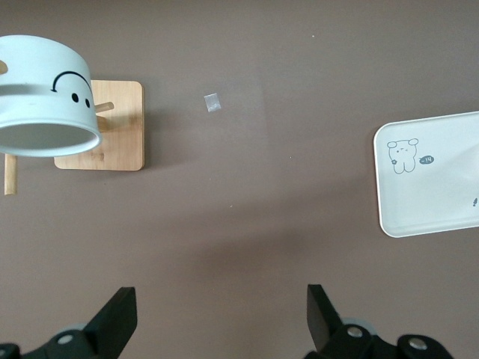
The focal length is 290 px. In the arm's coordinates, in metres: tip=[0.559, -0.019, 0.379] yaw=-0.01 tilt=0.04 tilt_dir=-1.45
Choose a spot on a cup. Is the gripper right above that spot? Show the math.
Cup: at (45, 90)
Spot straight below the gripper: (235, 189)
Offset right in the image: about -0.156 m
Offset up in the image: about 0.133 m
Image right, in the arm's axes = (cos(yaw), sin(yaw)) = (cos(-0.01), sin(-0.01)) = (1.000, -0.010)
Image up, in the arm's axes = (-sin(yaw), cos(yaw)) = (0.010, 1.000)
Move = offset right * image right + offset up * image up = -0.156 * (1.000, -0.010) + 0.133 * (0.010, 1.000) = (-0.155, 0.135) m
New position = tip + move = (0.559, -0.019) + (-0.155, 0.135) = (0.404, 0.116) m
Distance to move = sqrt((-0.155)^2 + 0.135^2) = 0.206 m
Lined up (within 0.02 m)? 0.206 >= 0.02, so no
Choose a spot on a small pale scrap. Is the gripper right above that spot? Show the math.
Small pale scrap: at (212, 102)
Spot straight below the gripper: (235, 189)
Offset right in the image: about -0.038 m
Offset up in the image: about 0.161 m
Image right, in the arm's axes = (cos(yaw), sin(yaw)) = (cos(-0.01), sin(-0.01)) = (1.000, -0.010)
Image up, in the arm's axes = (-sin(yaw), cos(yaw)) = (0.010, 1.000)
Move = offset right * image right + offset up * image up = -0.038 * (1.000, -0.010) + 0.161 * (0.010, 1.000) = (-0.036, 0.161) m
New position = tip + move = (0.559, -0.019) + (-0.036, 0.161) = (0.523, 0.142) m
Distance to move = sqrt((-0.036)^2 + 0.161^2) = 0.165 m
Lined up (within 0.02 m)? 0.165 >= 0.02, so no
